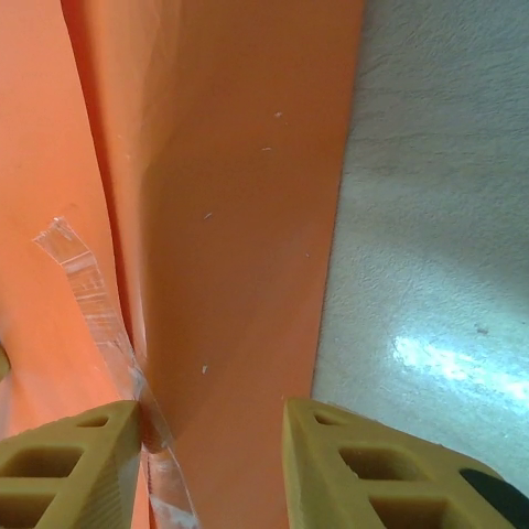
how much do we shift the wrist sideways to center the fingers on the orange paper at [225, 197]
right 0.002 m
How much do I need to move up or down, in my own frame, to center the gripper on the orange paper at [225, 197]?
up 0.045 m
